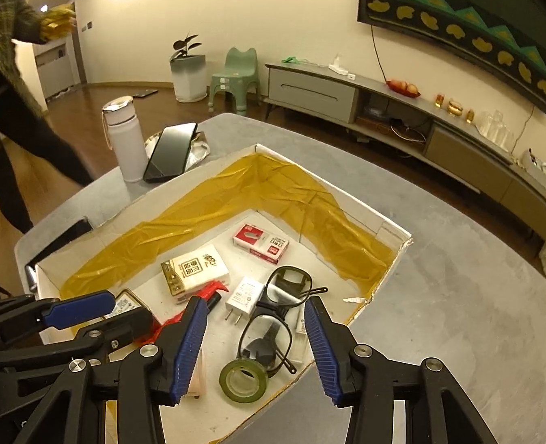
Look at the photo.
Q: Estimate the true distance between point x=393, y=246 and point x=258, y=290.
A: 154 mm
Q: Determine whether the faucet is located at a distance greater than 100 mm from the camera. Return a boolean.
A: This image doesn't seem to have a faucet in it.
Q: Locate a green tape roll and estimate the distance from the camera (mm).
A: x=243, y=381, 203 mm
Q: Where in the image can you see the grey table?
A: x=459, y=314
